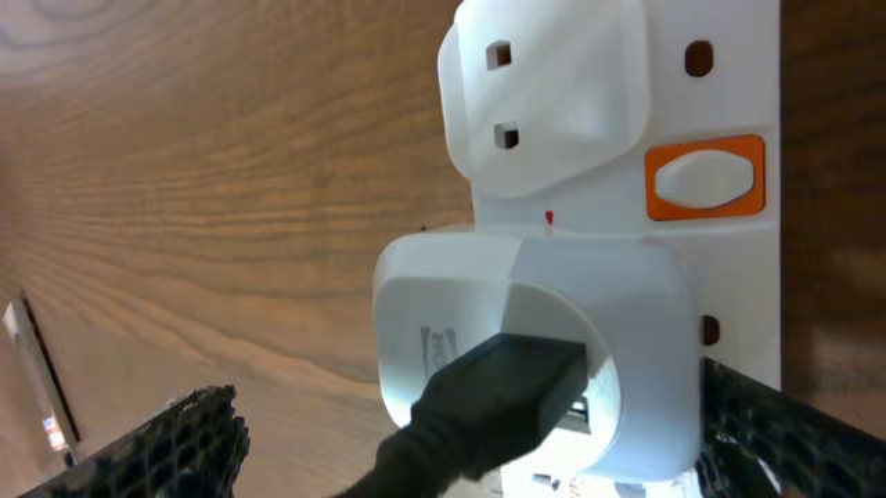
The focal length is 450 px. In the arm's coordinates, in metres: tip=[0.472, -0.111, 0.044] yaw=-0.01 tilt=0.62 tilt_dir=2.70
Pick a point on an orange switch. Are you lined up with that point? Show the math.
Orange switch: at (706, 177)
Where the gripper would land if lowered vertically: (537, 330)
Error right in the picture ≈ 0.043 m
Error up in the picture ≈ 0.048 m
Picture right, in the arm's axes = (cos(yaw), sin(yaw)) = (cos(-0.01), sin(-0.01)) = (1.000, -0.010)
Picture up, in the arm's axes = (-sin(yaw), cos(yaw)) = (0.010, 1.000)
Move = error right × picture right + error up × picture up = 0.043 × (1.000, -0.010) + 0.048 × (0.010, 1.000) = (0.043, 0.048) m
New position = tip + move = (0.472, -0.111) + (0.043, 0.048) = (0.515, -0.063) m
Length of the move = √(0.043² + 0.048²) = 0.064 m
Lined up (within 0.02 m)? 0.064 ≥ 0.02, so no
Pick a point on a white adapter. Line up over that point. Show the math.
White adapter: at (654, 339)
Where the gripper would land if lowered vertically: (537, 330)
Error right in the picture ≈ 0.039 m
Error up in the picture ≈ 0.024 m
Picture right, in the arm's axes = (cos(yaw), sin(yaw)) = (cos(-0.01), sin(-0.01)) = (1.000, -0.010)
Picture up, in the arm's axes = (-sin(yaw), cos(yaw)) = (0.010, 1.000)
Move = error right × picture right + error up × picture up = 0.039 × (1.000, -0.010) + 0.024 × (0.010, 1.000) = (0.039, 0.024) m
New position = tip + move = (0.472, -0.111) + (0.039, 0.024) = (0.511, -0.087) m
Length of the move = √(0.039² + 0.024²) = 0.046 m
Already lined up (within 0.02 m)? 0.046 ≥ 0.02, so no
